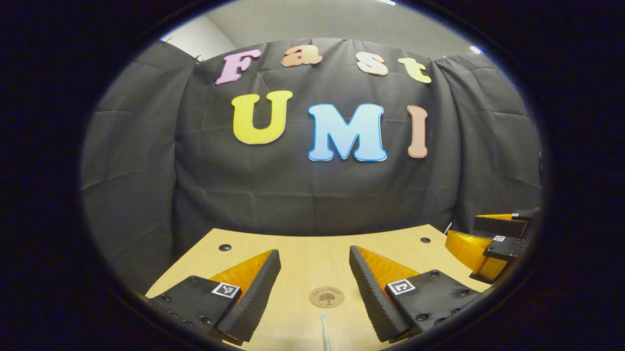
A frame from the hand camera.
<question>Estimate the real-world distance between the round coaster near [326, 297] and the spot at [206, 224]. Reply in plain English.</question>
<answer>The Euclidean distance from the round coaster near [326, 297] to the spot at [206, 224] measures 81.3cm.</answer>
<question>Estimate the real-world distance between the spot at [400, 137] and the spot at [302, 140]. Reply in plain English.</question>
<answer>The Euclidean distance from the spot at [400, 137] to the spot at [302, 140] measures 52.5cm.</answer>
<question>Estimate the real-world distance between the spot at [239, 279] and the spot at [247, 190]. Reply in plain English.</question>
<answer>The Euclidean distance from the spot at [239, 279] to the spot at [247, 190] measures 73.5cm.</answer>
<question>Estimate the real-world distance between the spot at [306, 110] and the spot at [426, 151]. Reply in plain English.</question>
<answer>The Euclidean distance from the spot at [306, 110] to the spot at [426, 151] measures 72.2cm.</answer>
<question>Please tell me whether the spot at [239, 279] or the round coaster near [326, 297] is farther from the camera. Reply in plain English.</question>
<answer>Out of the spot at [239, 279] and the round coaster near [326, 297], the one further from the camera is the round coaster near [326, 297].</answer>
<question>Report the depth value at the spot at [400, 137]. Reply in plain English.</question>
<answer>The spot at [400, 137] sits 72.8cm from the camera.</answer>
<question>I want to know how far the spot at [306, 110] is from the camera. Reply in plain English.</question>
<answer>From the lens, the spot at [306, 110] is about 73.8cm away.</answer>
